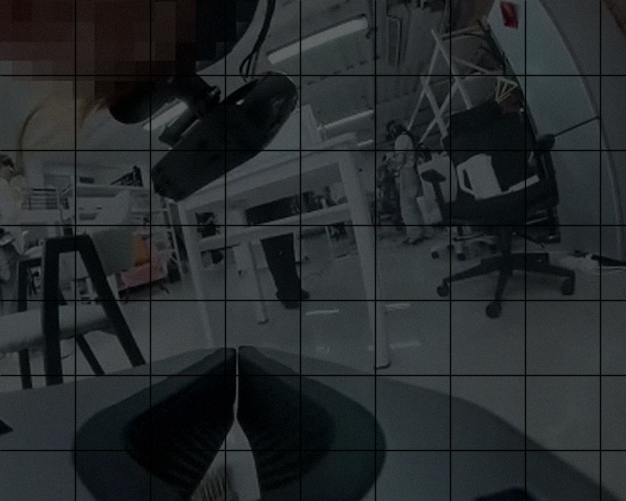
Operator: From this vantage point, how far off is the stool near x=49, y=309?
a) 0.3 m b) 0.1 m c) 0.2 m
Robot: a
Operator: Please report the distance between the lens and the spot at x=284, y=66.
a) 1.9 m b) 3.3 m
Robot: b
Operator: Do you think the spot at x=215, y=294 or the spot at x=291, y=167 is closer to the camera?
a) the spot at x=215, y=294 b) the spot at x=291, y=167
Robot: b
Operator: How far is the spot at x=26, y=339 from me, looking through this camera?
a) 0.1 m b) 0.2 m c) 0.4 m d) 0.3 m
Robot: d
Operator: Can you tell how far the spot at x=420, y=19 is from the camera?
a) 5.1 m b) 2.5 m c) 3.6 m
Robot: b
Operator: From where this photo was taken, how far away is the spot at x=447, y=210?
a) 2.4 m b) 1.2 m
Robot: b
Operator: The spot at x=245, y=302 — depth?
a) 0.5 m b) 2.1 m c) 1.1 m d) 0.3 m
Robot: b
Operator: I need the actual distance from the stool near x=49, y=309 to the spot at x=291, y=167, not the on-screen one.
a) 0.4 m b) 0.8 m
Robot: b
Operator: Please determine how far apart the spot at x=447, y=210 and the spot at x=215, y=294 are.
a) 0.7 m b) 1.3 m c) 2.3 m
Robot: c
